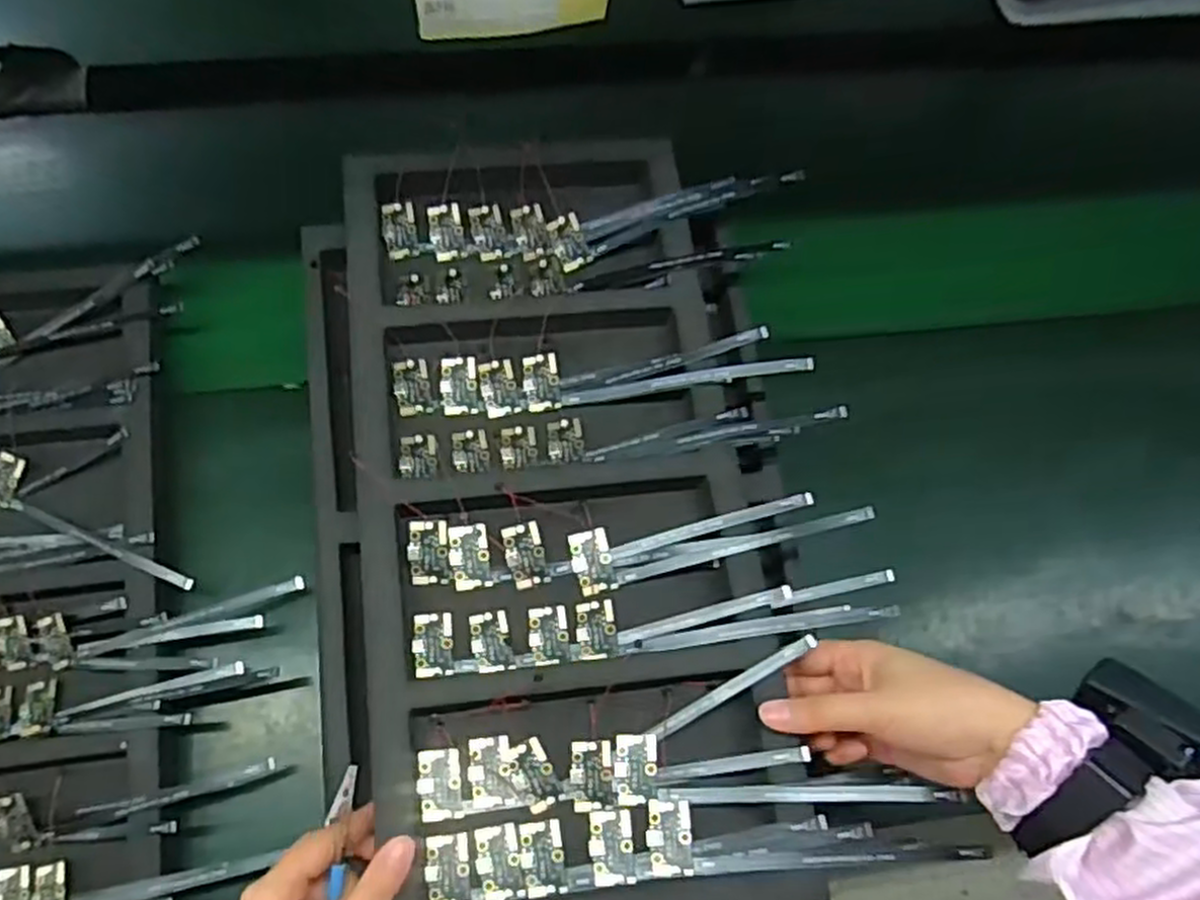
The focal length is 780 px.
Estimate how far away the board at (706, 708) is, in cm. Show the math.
Edges: (638, 778), (808, 635)
True size ~ 11.9 cm
Size in pixels = sqrt((808 - 638)**2 + (778 - 635)**2) = 222 px
Distance from the camera = focal length * true size / size in pixels = 780 * 11.9 / 222 = 41.8 cm
